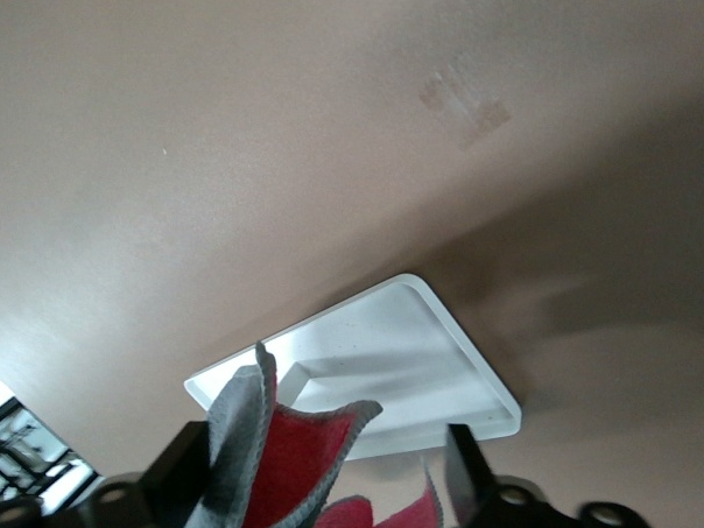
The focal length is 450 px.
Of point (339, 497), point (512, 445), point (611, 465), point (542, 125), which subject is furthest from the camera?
point (339, 497)

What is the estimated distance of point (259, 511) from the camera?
0.13 m

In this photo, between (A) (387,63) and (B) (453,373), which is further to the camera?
(B) (453,373)

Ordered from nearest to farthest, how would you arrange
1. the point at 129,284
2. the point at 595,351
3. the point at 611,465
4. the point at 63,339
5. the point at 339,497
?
the point at 595,351 → the point at 611,465 → the point at 129,284 → the point at 339,497 → the point at 63,339

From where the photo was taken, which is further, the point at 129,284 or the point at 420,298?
the point at 129,284

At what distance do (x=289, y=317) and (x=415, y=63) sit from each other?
0.522 feet

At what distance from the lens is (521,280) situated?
19.2cm

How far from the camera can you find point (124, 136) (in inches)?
9.76

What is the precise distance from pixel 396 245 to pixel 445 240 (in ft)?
0.08

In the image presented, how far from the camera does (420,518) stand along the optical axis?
0.659ft

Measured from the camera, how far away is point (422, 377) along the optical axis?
0.24m

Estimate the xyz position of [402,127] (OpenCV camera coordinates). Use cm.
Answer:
(2.0, -5.4, 17.9)

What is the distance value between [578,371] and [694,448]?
6.1 centimetres

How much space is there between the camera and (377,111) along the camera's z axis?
180mm

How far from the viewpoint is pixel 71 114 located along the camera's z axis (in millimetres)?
257

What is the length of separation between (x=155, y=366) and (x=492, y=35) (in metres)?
0.35

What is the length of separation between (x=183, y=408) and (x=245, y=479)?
29.6 cm

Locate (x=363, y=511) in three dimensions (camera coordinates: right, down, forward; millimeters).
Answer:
(6, 123, 224)

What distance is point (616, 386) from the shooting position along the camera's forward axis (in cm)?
19.9

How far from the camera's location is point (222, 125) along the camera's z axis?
21.5cm

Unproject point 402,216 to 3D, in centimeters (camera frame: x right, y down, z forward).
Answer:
(2.2, -2.1, 20.0)

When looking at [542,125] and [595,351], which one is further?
[595,351]

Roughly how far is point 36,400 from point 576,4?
26.28 inches
